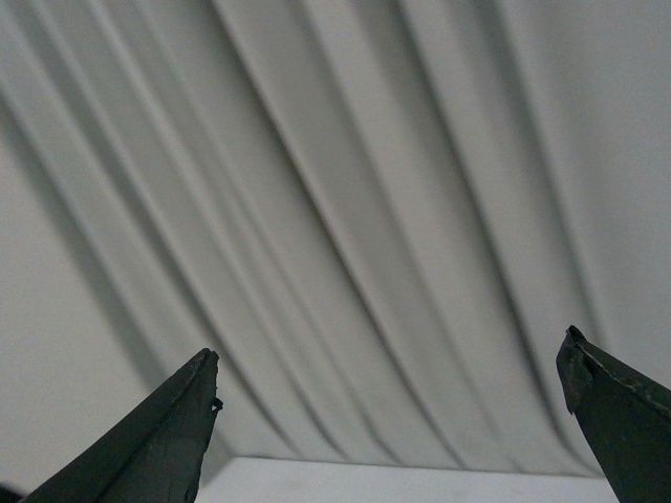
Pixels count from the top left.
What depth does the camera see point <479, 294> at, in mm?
Around 431 millimetres.

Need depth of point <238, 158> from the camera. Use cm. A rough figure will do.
Its depth is about 51 centimetres.

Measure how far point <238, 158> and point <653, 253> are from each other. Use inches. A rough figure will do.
17 inches

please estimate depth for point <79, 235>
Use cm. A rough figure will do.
Close to 82 centimetres.

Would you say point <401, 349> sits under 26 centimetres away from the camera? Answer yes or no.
No

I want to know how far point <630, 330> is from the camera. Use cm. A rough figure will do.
It's about 37 centimetres away.

